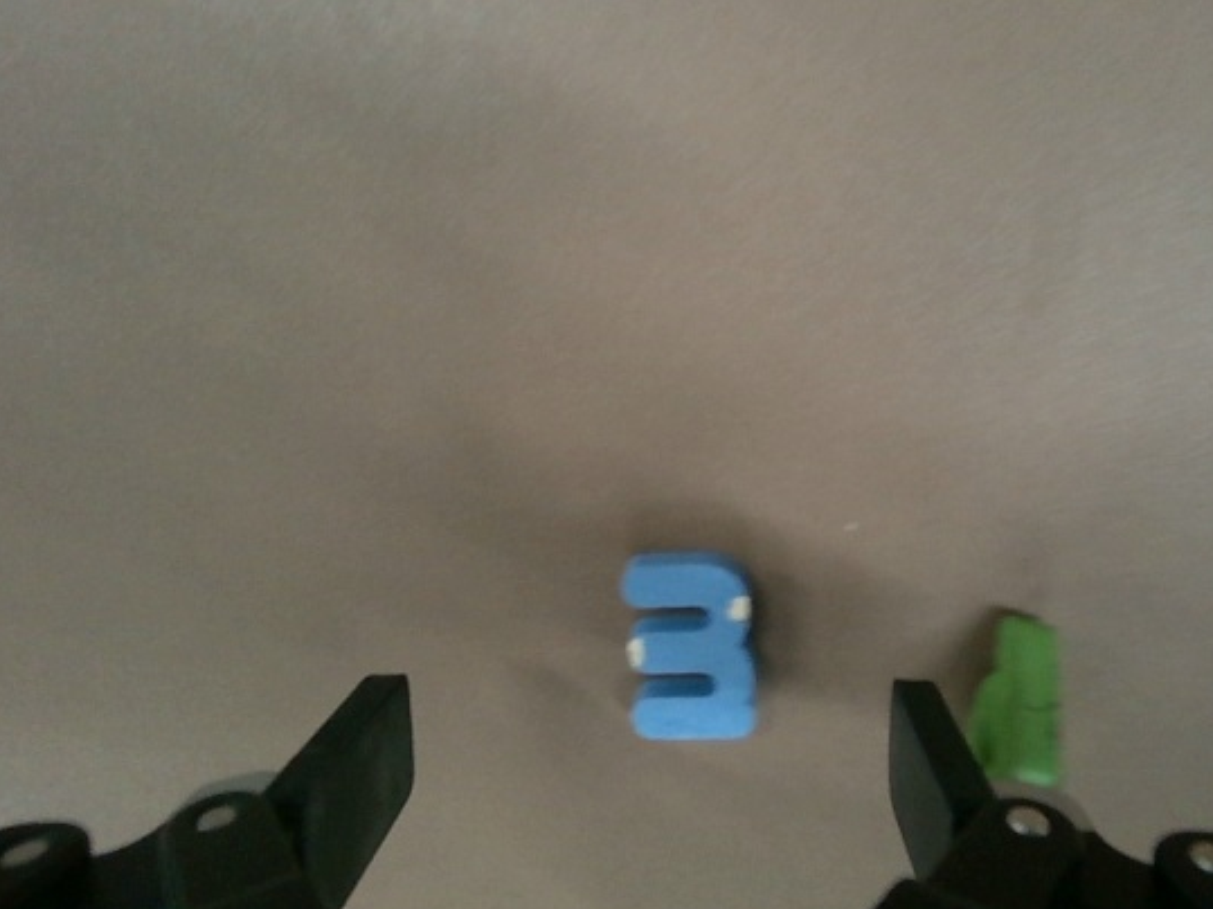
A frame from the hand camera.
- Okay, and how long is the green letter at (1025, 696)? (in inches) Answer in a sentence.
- A ruler laid along the green letter at (1025, 696) would read about 1.2 in.
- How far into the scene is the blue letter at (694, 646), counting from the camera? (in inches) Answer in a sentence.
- In this image, the depth of the blue letter at (694, 646) is roughly 6.6 in.
